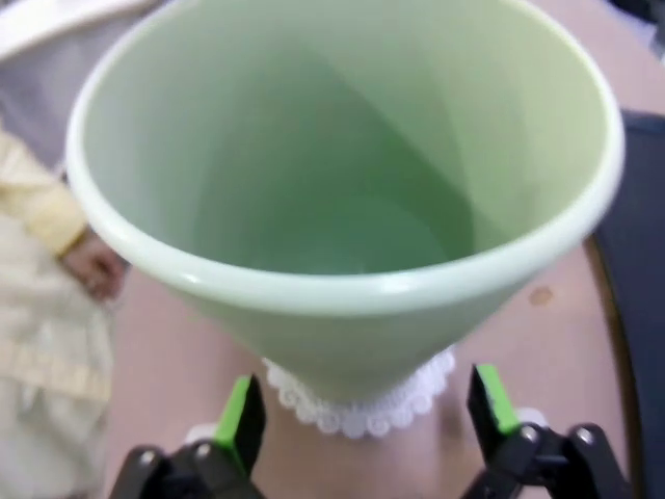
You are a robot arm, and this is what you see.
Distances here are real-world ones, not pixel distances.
direct distance the spot at (30,361)–the spot at (194,465): 27.6 centimetres
direct distance the spot at (596,285)–the spot at (494,414): 14.3 centimetres
direct distance the spot at (237,437)–the spot at (567,316): 18.0 centimetres
the spot at (567,316) camera distance: 18.1 centimetres
the spot at (194,465) distance from viewpoint: 8.1 centimetres
the spot at (30,361) observed depth: 24.0 centimetres
camera range to the spot at (596,285): 18.8 centimetres
